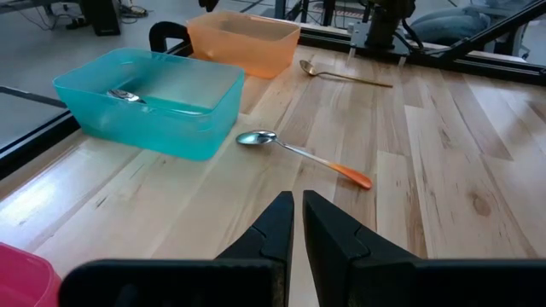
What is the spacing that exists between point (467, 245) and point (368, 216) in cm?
9.1

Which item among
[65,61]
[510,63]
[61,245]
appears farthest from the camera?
[65,61]

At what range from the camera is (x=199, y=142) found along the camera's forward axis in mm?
295

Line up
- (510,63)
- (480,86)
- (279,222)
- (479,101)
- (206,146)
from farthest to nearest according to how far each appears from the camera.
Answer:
(510,63)
(480,86)
(479,101)
(206,146)
(279,222)

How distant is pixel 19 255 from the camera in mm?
149

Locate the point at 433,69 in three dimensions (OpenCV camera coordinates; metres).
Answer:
(0.334, -0.182, 0.576)

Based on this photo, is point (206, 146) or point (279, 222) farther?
point (206, 146)

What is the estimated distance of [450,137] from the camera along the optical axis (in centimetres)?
38.5

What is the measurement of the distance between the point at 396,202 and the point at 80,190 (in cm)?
31.3

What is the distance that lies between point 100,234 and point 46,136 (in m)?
0.160

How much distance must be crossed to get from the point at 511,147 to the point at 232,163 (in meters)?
0.381

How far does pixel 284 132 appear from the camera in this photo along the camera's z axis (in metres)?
0.365

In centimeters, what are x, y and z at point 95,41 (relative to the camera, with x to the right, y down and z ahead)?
(-188.5, -120.3, 286.9)

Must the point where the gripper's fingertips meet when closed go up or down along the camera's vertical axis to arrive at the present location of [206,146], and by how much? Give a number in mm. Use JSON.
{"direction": "up", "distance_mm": 30}

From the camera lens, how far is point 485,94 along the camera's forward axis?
0.503 m

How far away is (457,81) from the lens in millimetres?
538

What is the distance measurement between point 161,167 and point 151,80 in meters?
0.170

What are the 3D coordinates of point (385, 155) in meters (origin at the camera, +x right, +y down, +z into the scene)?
(0.137, 0.000, 0.344)

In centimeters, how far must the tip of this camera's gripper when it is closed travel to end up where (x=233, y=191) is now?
17.8

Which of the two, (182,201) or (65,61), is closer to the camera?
(182,201)

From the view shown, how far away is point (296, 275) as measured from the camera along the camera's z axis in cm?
21.6

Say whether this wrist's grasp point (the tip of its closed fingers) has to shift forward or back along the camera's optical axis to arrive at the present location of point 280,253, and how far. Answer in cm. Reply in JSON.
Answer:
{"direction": "back", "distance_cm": 5.0}

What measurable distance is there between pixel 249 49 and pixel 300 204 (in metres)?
0.304

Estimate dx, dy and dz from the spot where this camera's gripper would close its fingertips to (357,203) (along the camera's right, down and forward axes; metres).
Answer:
(0.074, 0.029, 0.170)

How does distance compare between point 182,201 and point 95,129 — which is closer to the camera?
point 182,201

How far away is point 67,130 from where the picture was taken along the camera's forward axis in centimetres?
32.7

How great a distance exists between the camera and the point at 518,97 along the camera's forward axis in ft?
1.650
